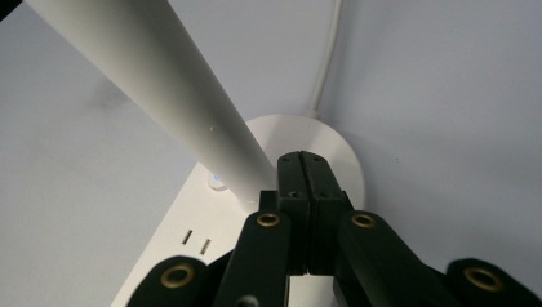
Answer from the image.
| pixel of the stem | column 152, row 83 |
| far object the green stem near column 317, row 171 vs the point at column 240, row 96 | Not in frame. |
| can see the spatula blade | No. |
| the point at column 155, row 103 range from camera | 7.0 cm. |
